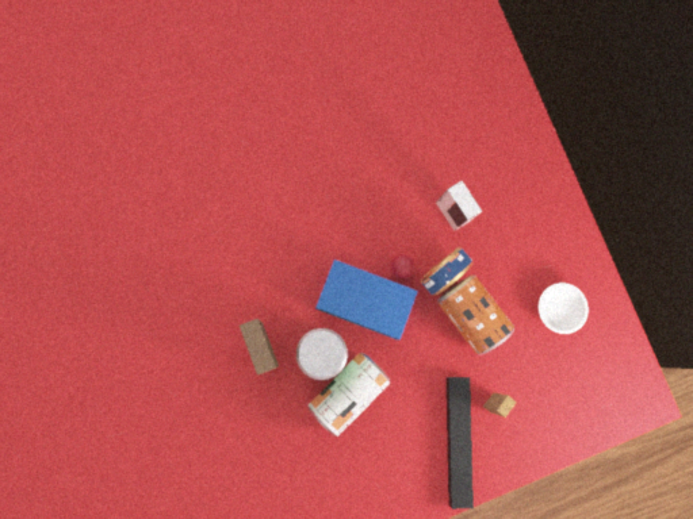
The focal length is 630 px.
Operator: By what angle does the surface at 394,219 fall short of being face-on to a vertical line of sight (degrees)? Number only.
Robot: 0
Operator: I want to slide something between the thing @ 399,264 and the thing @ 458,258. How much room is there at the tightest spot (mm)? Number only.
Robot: 16
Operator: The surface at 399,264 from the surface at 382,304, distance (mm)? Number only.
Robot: 71
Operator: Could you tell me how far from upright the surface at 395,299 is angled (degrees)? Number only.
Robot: 90
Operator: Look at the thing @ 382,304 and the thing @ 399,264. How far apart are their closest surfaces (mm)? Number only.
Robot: 12
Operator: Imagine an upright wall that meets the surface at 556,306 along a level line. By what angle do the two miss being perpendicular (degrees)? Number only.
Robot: 0
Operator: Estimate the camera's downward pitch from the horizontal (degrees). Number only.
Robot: 81
